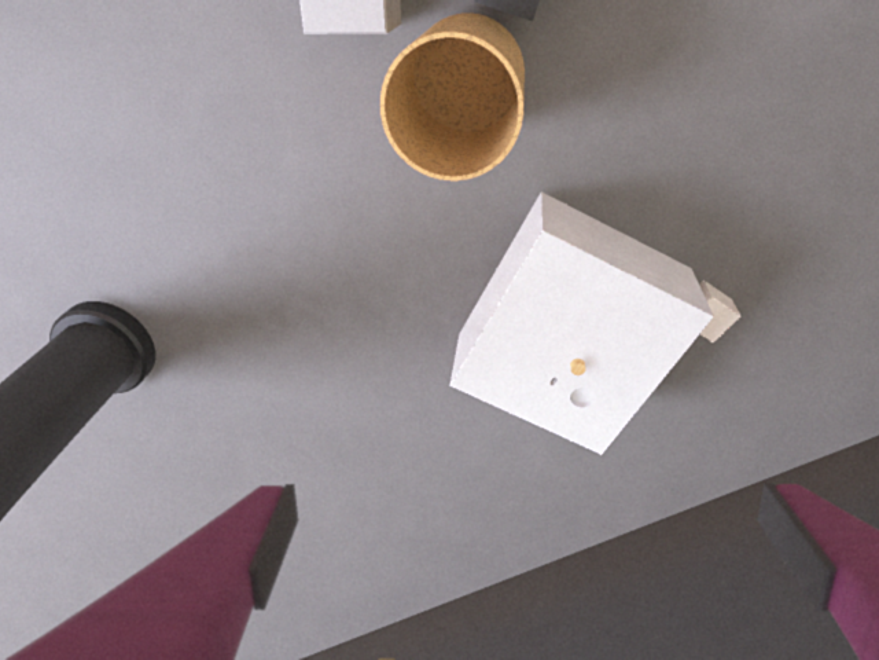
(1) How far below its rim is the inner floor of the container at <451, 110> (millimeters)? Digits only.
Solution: 105
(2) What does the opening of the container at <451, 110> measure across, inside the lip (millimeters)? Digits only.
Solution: 76
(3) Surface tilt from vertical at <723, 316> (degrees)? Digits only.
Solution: 89
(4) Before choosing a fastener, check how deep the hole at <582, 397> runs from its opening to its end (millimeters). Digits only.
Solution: 7
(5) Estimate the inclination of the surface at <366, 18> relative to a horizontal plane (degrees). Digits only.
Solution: 0
